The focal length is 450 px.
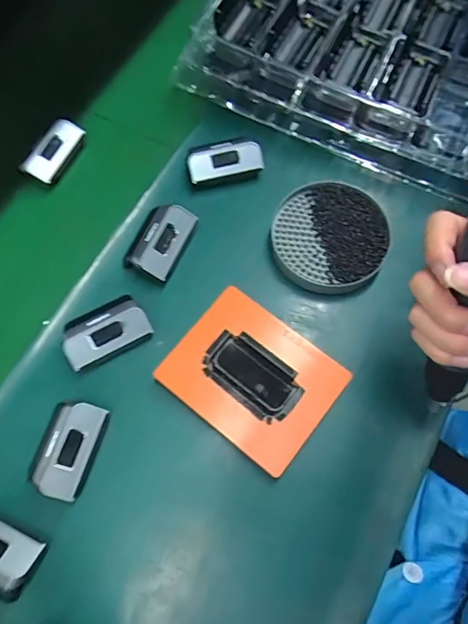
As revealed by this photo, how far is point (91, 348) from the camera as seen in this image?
402 millimetres

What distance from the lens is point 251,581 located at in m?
0.357

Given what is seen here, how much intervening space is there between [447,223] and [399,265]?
0.146m

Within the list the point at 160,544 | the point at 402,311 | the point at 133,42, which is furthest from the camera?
the point at 133,42

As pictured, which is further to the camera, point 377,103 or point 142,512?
point 377,103

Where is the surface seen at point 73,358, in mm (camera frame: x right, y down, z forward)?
(-141, 40, 398)

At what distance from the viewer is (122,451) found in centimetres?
40.8

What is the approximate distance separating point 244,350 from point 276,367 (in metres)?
0.033

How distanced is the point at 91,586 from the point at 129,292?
24.9cm

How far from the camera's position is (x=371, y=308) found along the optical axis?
428 mm

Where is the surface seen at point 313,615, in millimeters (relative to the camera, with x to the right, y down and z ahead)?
(61, 232, 347)

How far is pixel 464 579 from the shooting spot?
441 mm

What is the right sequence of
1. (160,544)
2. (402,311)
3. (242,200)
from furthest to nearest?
(242,200)
(402,311)
(160,544)

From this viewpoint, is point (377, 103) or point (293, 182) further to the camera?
point (293, 182)

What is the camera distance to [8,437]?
1.348 feet

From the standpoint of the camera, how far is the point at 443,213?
29.0cm

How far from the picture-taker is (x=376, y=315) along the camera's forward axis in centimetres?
42.7

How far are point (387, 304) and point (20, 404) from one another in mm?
354

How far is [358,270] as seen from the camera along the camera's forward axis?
43.0 cm

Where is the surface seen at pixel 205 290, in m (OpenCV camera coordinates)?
(-0.028, -0.022, 0.452)

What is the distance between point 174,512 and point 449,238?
11.70 inches

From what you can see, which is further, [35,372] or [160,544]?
[35,372]

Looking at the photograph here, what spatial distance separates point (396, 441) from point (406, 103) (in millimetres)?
313
